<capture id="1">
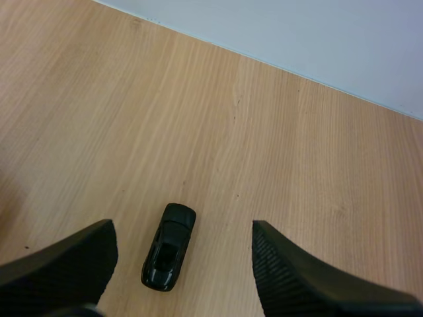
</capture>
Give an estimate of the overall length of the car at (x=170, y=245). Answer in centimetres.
~6.6 cm

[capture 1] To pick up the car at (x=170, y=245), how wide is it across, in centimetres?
~2.6 cm

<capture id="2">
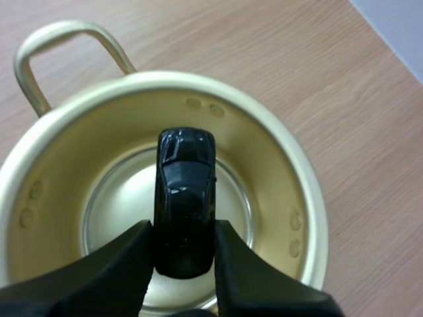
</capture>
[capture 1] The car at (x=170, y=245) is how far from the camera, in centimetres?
~19.3 cm

